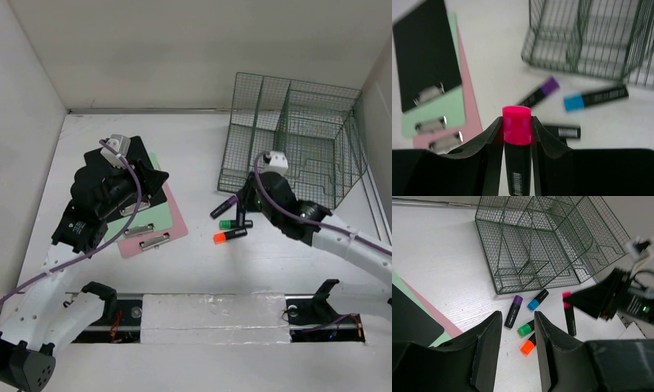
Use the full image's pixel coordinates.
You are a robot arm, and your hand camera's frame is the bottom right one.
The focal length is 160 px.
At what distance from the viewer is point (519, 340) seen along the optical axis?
446mm

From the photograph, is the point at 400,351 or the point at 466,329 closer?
the point at 400,351

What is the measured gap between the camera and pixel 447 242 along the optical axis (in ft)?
1.560

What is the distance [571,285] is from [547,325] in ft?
1.963

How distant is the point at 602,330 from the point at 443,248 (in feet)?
2.085

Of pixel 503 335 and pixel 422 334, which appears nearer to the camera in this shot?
pixel 422 334

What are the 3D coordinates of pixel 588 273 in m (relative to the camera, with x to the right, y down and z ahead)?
(0.315, -0.112, 0.778)

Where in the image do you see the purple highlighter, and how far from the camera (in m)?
(513, 311), 0.460 m

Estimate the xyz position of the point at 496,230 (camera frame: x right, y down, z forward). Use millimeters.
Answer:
(-105, -247, 597)

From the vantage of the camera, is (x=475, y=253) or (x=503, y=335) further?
(x=475, y=253)

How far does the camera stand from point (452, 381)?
55mm

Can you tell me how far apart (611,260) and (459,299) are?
0.683 m

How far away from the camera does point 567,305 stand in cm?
33.5

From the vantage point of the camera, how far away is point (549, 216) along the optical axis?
2.714 ft

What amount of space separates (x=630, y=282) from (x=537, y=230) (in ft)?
1.831

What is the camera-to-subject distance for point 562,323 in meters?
0.549

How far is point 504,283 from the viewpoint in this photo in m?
0.510

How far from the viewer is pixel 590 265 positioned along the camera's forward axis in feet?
2.637
